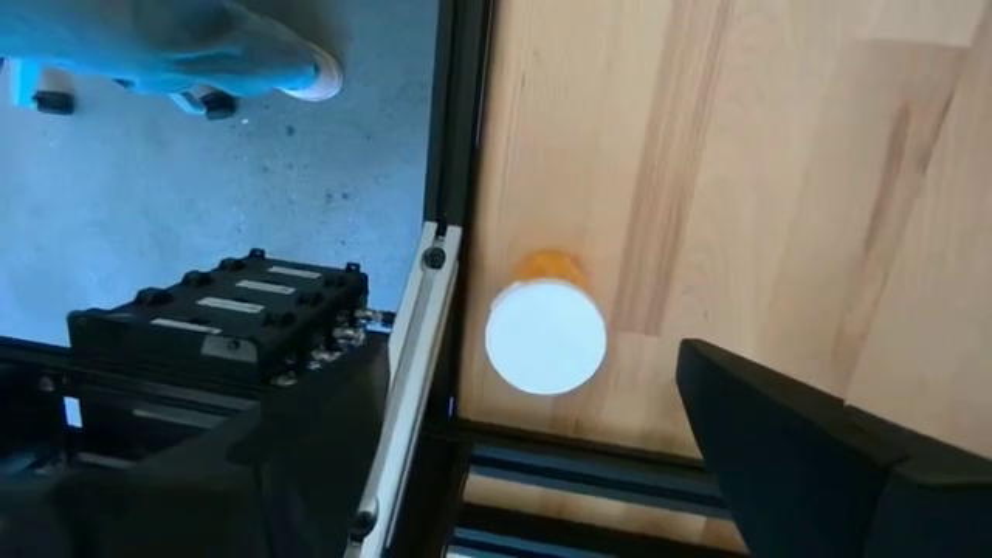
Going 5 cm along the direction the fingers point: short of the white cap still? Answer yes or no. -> yes
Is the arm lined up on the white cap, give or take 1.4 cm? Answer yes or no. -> no
